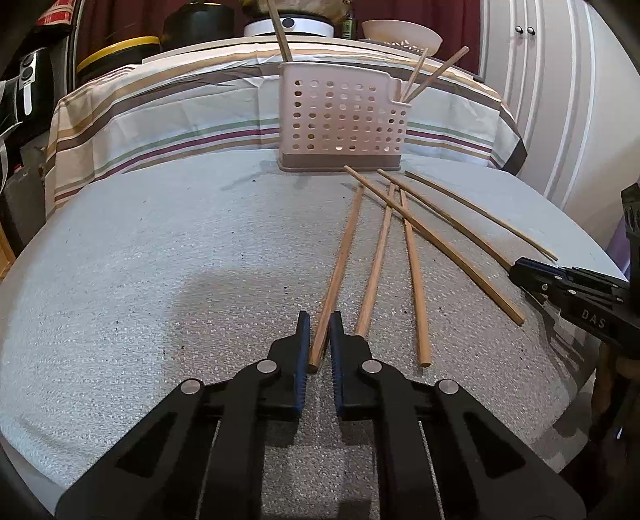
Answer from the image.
Operator: how far away is pixel (243, 345) from the camera in this shot
Use a full sentence.
Robot: Seen from the camera, pixel (243, 345) lies at a depth of 4.7 inches.
Operator: how far away is pixel (300, 143) from the camera in this shot
Use a full sentence.
Robot: Seen from the camera, pixel (300, 143) lies at a depth of 11.6 inches.
Operator: how far away is pixel (165, 302) from the camera in this shot
Use a full sentence.
Robot: Seen from the camera, pixel (165, 302) lies at a depth of 5.3 inches.
Operator: how far away is pixel (489, 176) from the camera in this shot
Use a full sentence.
Robot: Seen from the camera, pixel (489, 176) lies at a depth of 16.3 inches.
